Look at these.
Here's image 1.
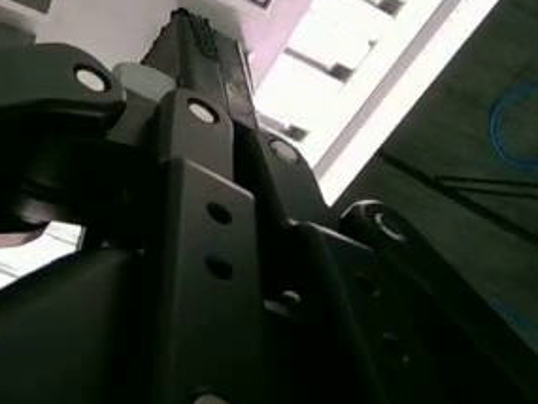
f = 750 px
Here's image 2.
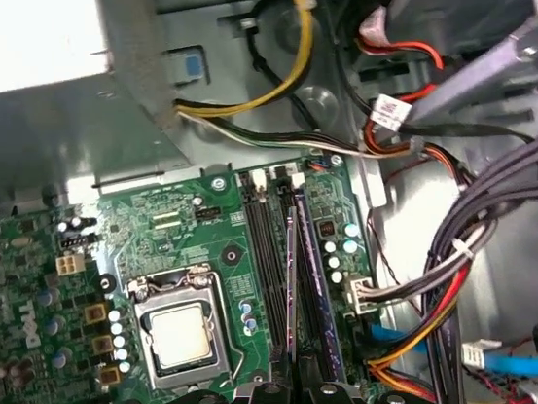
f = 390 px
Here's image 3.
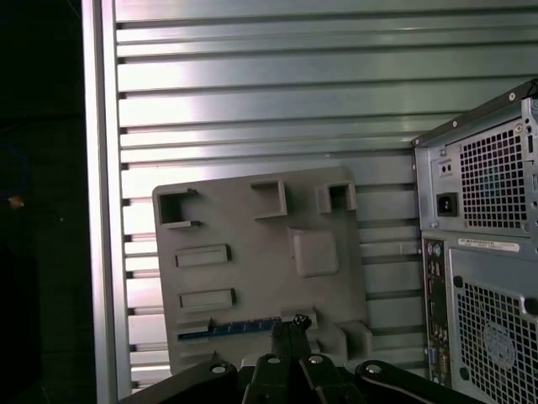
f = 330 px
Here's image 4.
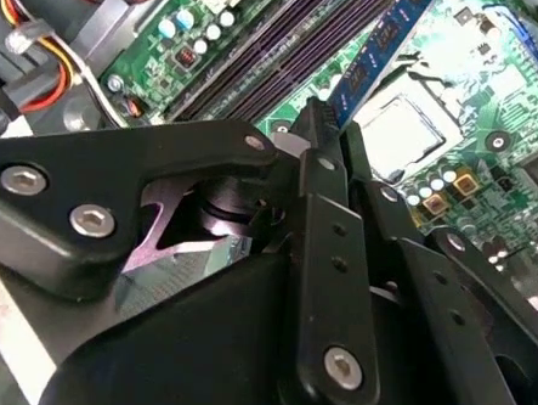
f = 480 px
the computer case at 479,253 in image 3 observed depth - 26.6cm
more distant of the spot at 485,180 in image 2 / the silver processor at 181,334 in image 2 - The silver processor at 181,334 in image 2
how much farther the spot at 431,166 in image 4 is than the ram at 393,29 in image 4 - 8.4cm
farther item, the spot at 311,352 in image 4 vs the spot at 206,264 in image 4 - The spot at 206,264 in image 4
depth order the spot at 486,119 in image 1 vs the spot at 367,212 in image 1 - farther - The spot at 486,119 in image 1
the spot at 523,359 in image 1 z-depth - 11.3cm
